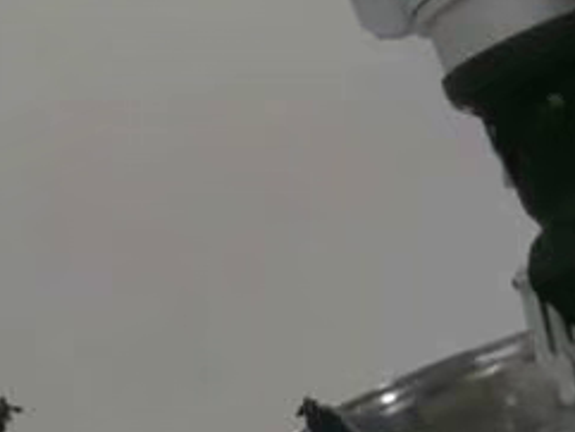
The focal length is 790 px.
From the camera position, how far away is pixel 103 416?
646 millimetres

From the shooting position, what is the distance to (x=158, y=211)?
0.698 meters

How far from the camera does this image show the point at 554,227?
0.977 ft

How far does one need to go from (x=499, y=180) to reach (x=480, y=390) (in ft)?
1.304

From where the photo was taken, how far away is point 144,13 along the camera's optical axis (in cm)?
72.7

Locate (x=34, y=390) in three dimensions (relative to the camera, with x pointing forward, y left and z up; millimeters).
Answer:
(627, 210, -146)

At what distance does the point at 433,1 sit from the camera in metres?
0.301

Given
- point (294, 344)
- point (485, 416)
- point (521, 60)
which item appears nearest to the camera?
point (521, 60)

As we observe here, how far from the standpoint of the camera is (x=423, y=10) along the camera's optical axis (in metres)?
0.305

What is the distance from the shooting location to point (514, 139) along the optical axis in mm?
307

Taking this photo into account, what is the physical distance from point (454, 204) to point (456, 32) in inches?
21.14

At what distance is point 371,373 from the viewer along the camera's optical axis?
75.0 centimetres

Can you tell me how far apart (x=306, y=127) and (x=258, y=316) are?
0.188 m

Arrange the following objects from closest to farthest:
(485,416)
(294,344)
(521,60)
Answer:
(521,60)
(485,416)
(294,344)

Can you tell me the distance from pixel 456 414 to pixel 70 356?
0.318 meters

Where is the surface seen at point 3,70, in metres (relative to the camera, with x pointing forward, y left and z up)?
(0.664, 0.250, 0.130)

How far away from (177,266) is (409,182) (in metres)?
0.252

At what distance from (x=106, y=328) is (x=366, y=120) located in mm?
329

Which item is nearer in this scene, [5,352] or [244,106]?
[5,352]

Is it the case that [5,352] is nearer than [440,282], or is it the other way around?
[5,352]

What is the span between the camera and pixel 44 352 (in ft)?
2.084

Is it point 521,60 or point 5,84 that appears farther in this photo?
point 5,84

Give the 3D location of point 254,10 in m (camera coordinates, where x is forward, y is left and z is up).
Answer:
(0.774, 0.035, 0.198)
